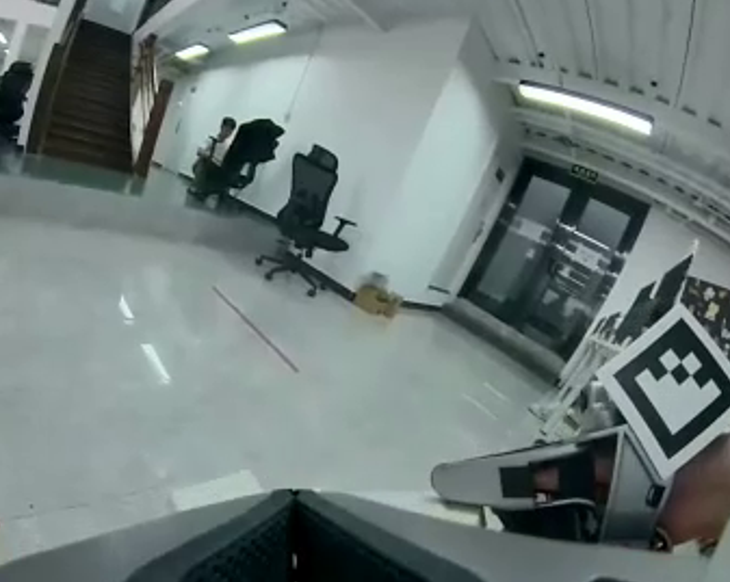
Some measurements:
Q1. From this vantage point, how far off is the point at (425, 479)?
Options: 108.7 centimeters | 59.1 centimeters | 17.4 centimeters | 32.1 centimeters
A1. 108.7 centimeters

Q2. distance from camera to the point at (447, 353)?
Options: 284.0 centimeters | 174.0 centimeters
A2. 284.0 centimeters

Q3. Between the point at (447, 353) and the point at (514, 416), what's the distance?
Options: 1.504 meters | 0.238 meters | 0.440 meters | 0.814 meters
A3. 0.814 meters

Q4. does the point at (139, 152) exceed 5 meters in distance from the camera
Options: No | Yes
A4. No

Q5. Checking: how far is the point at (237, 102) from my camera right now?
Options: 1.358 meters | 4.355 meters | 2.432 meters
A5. 4.355 meters

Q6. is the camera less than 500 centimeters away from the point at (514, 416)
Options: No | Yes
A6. Yes

